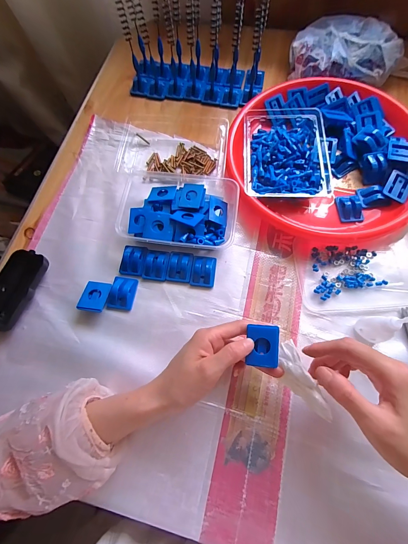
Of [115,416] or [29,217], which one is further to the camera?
[29,217]

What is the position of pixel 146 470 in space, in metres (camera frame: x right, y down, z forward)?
(-0.065, 0.224, 0.303)

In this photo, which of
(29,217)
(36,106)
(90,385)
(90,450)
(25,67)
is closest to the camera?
(90,450)

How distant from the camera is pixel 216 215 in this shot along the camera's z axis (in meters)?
0.40

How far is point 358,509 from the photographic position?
0.29 m

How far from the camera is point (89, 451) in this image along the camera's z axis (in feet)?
0.86

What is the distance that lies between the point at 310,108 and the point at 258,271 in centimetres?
29.3

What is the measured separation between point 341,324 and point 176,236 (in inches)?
9.93

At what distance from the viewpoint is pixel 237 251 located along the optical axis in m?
0.40

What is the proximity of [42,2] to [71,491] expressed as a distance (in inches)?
36.16

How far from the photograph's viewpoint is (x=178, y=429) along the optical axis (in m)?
0.32

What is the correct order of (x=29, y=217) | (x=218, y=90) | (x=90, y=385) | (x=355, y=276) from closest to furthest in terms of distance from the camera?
(x=90, y=385)
(x=355, y=276)
(x=29, y=217)
(x=218, y=90)

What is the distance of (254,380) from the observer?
0.33 metres

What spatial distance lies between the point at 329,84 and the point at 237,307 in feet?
1.34

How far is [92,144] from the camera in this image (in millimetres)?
476

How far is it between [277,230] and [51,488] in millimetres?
391

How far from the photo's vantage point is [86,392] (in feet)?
0.96

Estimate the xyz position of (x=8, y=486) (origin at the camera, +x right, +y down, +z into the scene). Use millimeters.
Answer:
(-184, 202, 254)

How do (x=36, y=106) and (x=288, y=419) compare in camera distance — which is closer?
(x=288, y=419)

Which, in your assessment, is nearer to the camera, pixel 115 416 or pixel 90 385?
pixel 115 416

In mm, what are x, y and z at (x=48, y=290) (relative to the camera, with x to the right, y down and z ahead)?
(-221, 26, 384)

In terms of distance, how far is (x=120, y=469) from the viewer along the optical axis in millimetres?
297

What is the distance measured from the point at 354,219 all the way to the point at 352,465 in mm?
314
